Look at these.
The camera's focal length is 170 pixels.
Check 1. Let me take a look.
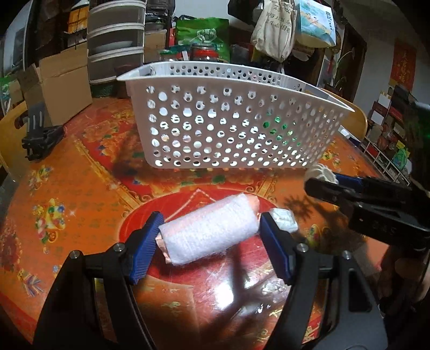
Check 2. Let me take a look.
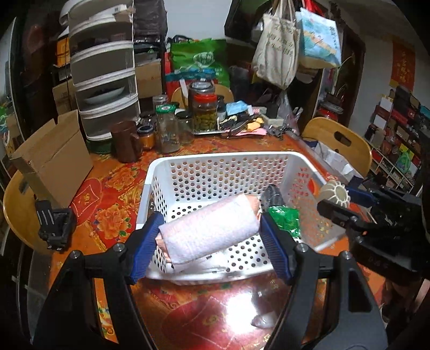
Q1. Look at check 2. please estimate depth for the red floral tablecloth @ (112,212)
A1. ~33.1 centimetres

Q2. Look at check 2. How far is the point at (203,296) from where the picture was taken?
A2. ~21.5 centimetres

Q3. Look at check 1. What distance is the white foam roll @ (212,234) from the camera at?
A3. ~10.0 centimetres

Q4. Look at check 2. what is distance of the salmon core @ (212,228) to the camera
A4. ~9.8 centimetres

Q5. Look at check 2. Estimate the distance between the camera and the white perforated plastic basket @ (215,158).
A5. ~30.6 centimetres

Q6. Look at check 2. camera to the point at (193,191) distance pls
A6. ~34.5 centimetres

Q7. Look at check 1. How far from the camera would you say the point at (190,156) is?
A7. ~18.9 centimetres

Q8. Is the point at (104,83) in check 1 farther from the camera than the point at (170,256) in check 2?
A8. yes

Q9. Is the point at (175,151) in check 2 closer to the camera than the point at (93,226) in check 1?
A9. no

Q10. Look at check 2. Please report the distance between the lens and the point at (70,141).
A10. ~33.1 centimetres

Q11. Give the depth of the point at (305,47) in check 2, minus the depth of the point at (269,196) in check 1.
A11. 32.5 centimetres

